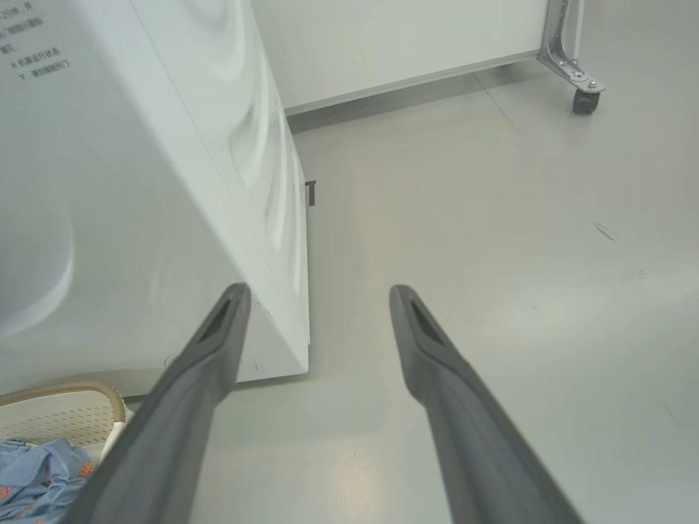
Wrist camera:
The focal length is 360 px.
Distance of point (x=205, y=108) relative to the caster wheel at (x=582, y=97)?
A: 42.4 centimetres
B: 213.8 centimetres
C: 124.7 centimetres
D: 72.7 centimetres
D
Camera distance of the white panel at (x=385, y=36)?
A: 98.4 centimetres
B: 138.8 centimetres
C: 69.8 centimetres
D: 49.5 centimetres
C
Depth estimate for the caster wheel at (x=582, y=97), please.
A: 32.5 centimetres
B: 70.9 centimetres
B
